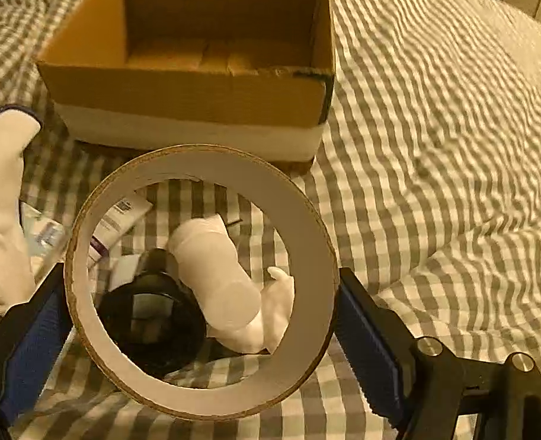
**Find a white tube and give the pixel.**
[116, 223]

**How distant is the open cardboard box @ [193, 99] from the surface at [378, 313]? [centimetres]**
About 19.2 centimetres

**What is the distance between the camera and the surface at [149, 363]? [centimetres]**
About 20.5 centimetres

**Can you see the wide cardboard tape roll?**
Yes

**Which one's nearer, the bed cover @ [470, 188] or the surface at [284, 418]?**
The surface at [284, 418]

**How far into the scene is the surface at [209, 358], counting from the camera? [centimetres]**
About 22.2 centimetres

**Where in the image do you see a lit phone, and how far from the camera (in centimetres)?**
Lit phone not visible

